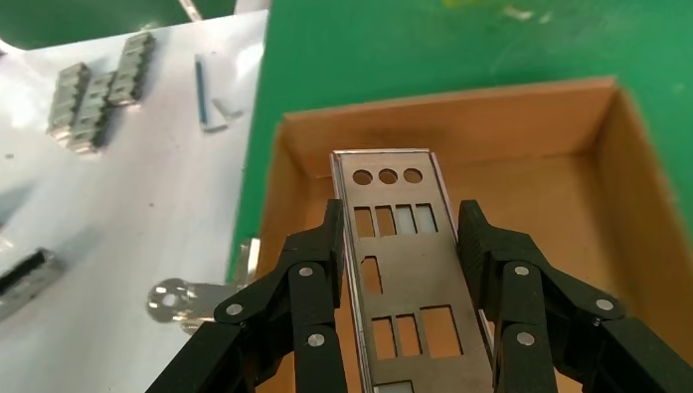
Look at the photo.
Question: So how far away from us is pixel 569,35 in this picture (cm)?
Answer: 29.6 centimeters

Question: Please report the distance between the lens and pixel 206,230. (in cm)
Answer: 42.3 centimeters

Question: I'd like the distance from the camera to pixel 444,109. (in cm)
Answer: 22.0 centimeters

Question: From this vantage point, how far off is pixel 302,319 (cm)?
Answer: 10.2 centimeters

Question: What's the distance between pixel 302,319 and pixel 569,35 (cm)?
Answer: 29.3 centimeters

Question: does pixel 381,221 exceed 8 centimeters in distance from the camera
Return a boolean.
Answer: true

